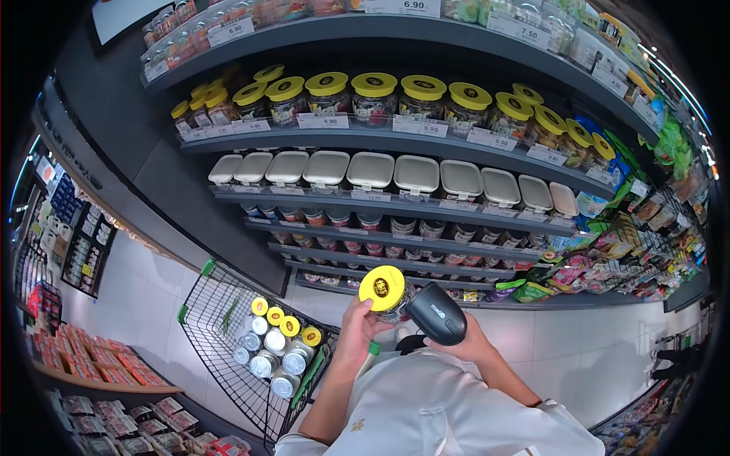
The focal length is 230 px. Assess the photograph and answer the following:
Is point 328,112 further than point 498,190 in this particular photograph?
No

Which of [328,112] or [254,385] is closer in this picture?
[328,112]

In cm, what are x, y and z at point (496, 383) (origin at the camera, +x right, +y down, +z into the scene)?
(22.2, 25.4, 30.0)

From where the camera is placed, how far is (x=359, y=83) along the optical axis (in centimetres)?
35.1

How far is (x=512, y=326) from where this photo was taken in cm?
136.5

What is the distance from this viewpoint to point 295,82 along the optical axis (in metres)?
0.376

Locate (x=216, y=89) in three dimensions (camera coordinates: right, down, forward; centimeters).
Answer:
(-35.9, -35.0, 38.1)

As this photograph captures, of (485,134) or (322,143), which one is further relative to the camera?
(322,143)

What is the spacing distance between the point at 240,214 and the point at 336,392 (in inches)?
30.34

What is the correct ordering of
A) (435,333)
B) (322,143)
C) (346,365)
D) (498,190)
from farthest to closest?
(322,143), (498,190), (346,365), (435,333)

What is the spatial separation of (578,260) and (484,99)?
1140 mm

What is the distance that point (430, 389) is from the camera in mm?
285

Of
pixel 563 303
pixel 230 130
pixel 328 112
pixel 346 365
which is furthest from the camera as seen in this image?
pixel 563 303

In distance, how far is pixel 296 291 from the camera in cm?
166.0

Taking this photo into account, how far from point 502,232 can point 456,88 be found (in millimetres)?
554

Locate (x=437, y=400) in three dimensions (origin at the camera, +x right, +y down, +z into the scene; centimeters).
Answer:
(9.2, 21.7, 24.4)

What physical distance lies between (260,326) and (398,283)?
800 mm

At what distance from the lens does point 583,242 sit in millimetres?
700

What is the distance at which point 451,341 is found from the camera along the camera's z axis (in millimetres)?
298

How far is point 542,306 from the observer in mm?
1296

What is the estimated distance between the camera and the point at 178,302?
153.5cm

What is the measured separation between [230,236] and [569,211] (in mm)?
1251

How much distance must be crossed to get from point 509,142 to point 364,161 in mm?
358
